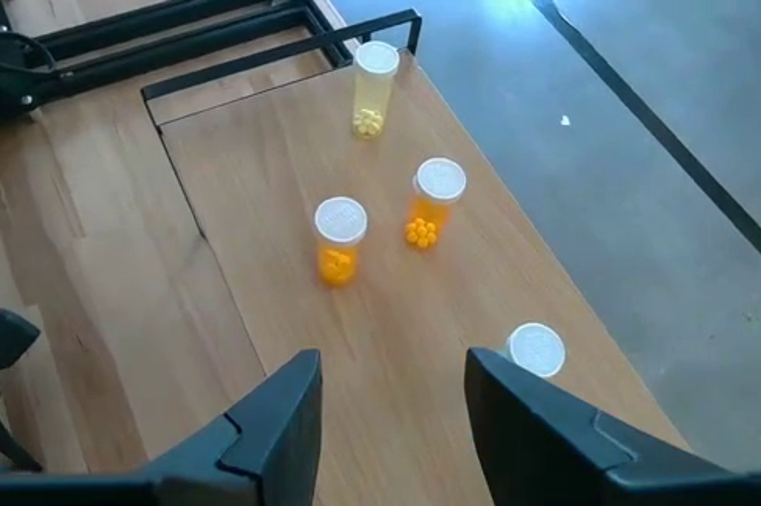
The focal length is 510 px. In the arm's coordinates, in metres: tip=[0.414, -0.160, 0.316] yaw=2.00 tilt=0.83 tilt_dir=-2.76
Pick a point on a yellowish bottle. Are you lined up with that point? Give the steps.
Yellowish bottle: at (377, 57)
Where the gripper would land if it went straight down: (356, 466)
Gap right in the picture ≈ 0.008 m
Gap up in the picture ≈ 0.223 m
Picture right, in the arm's axes = (cos(yaw), sin(yaw)) = (cos(2.00), sin(2.00)) = (-0.416, 0.909)
Picture up, in the arm's axes = (-sin(yaw), cos(yaw)) = (-0.909, -0.416)
Move = gap right × picture right + gap up × picture up = 0.008 × (-0.416, 0.909) + 0.223 × (-0.909, -0.416) = (-0.206, -0.085) m
Goal = tip + move = (0.414, -0.160) + (-0.206, -0.085) = (0.208, -0.245) m
Distance to move = √((-0.206)² + (-0.085)²) = 0.223 m
Lined up (within 0.02 m)? 0.223 ≥ 0.02, so no
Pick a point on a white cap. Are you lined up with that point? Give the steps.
White cap: at (341, 217)
Where the gripper would land if it went straight down: (356, 466)
Gap right in the picture ≈ -0.011 m
Gap up in the picture ≈ 0.111 m
Picture right, in the arm's axes = (cos(yaw), sin(yaw)) = (cos(2.00), sin(2.00)) = (-0.416, 0.909)
Picture up, in the arm's axes = (-sin(yaw), cos(yaw)) = (-0.909, -0.416)
Move = gap right × picture right + gap up × picture up = -0.011 × (-0.416, 0.909) + 0.111 × (-0.909, -0.416) = (-0.096, -0.056) m
Goal = tip + move = (0.414, -0.160) + (-0.096, -0.056) = (0.318, -0.216) m
Distance to move = √((-0.096)² + (-0.056)²) = 0.111 m
Lined up (within 0.02 m)? 0.111 ≥ 0.02, so no
